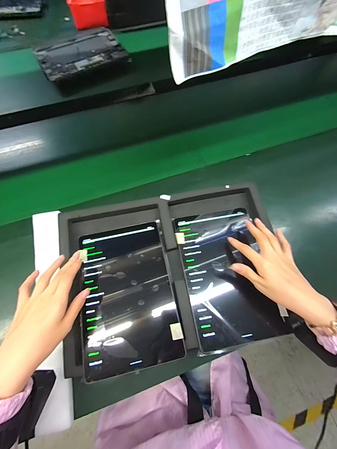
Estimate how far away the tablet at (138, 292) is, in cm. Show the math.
Opposite edges: (108, 231), (136, 370)
Real size ≈ 26.7 cm
Size in the image = sqrt((136 - 108)^2 + (370 - 231)^2) = 142 px
Focal length ≈ 200 px
Distance from the camera = focal length * real size / size in the image = 200 * 26.7 / 142 = 37.6 cm
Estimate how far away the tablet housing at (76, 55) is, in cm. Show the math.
Opposite edges: (39, 65), (120, 43)
Real size ≈ 27.4 cm
Size in the image = sqrt((120 - 39)^2 + (65 - 43)^2) = 84 px
Distance from the camera = focal length * real size / size in the image = 200 * 27.4 / 84 = 65.2 cm
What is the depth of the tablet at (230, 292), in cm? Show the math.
Opposite edges: (213, 212), (248, 341)
Real size ≈ 26.0 cm
Size in the image = sqrt((248 - 213)^2 + (341 - 212)^2) = 134 px
Distance from the camera = focal length * real size / size in the image = 200 * 26.0 / 134 = 38.8 cm
